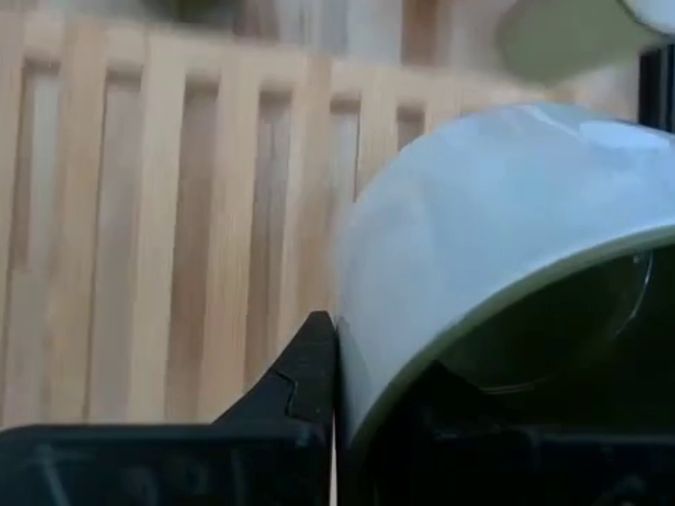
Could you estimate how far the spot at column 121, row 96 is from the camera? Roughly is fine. Depth: 16 cm.
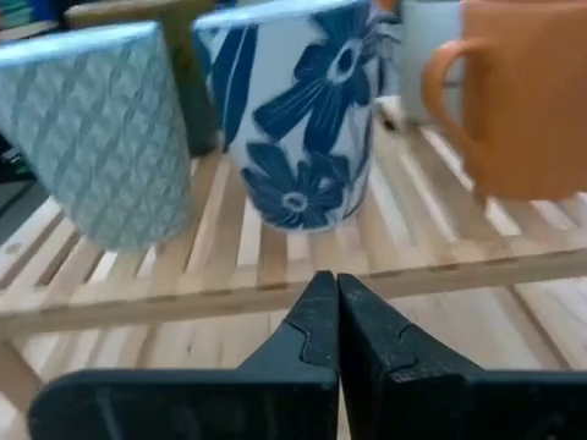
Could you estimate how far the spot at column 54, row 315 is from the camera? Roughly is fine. Depth: 20 cm.
